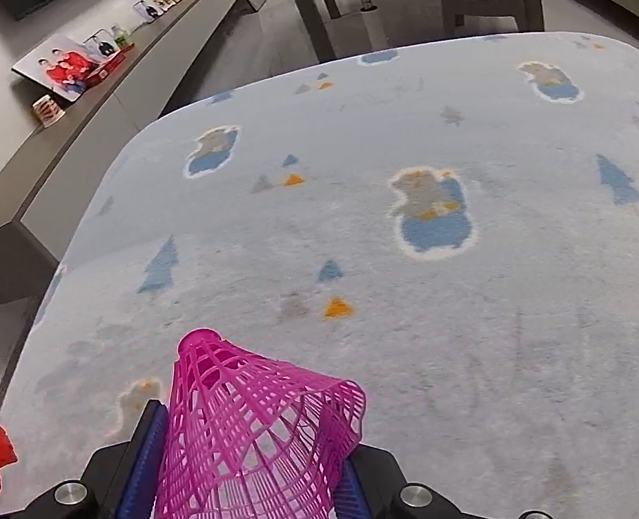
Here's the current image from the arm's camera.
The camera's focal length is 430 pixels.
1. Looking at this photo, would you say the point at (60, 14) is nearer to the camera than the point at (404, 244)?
No
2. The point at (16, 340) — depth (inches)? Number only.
35
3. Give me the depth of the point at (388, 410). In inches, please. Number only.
8
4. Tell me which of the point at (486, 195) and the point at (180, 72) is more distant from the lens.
point at (180, 72)
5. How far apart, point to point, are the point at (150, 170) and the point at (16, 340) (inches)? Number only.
32
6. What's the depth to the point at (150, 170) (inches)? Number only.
17
